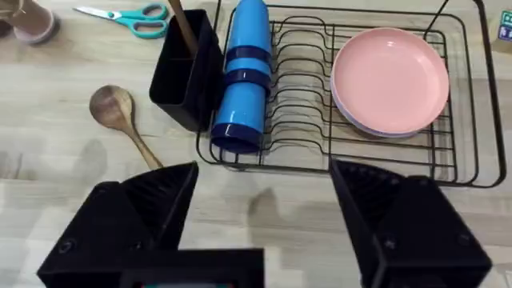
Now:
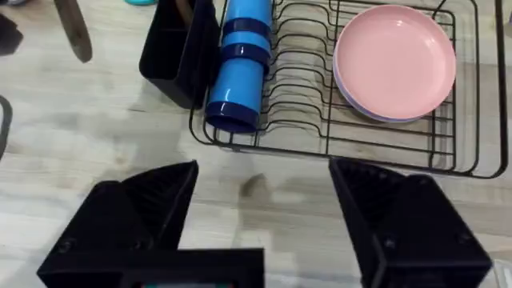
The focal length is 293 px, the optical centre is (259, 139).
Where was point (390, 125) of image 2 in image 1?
[390, 140]
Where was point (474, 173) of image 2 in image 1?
[474, 183]
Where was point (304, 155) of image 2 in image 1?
[308, 172]
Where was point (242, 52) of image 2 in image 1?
[244, 77]
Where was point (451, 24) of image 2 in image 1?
[442, 43]
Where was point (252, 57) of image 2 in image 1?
[254, 81]
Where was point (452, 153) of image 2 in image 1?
[453, 165]
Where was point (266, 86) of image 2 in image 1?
[269, 108]
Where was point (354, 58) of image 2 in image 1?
[350, 78]
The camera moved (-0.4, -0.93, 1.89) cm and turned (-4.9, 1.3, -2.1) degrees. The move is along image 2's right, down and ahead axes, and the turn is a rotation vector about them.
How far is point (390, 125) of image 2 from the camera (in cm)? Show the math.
In image 1: (390, 140)
Lens distortion: small
Corrected for the turn = (390, 140) rotated by (4.9, -1.3, 2.1) degrees = (383, 120)
Parallax in x = 383 - 390 = -7 px, too small to triangulate
Depth ≈ 46.9 cm
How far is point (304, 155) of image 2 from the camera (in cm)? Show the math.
In image 1: (308, 172)
Lens distortion: small
Corrected for the turn = (308, 172) rotated by (4.9, -1.3, 2.1) degrees = (300, 148)
Parallax in y = 148 - 155 = -7 px, too small to triangulate
Depth ≈ 46.2 cm
